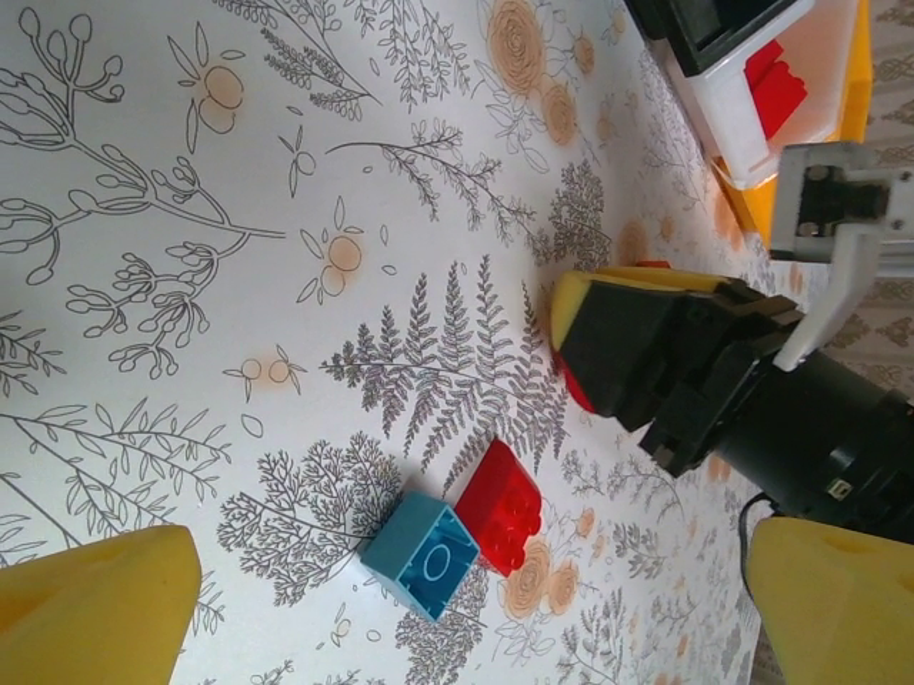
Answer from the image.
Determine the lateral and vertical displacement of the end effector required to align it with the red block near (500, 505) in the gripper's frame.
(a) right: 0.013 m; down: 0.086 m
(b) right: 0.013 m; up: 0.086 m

a

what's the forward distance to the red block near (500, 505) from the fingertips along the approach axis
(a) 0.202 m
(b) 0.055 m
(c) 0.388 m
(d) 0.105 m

d

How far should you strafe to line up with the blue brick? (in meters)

left: 0.015 m

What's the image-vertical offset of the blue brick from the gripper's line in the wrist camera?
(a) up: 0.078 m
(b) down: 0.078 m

b

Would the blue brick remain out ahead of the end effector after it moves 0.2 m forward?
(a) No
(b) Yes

a

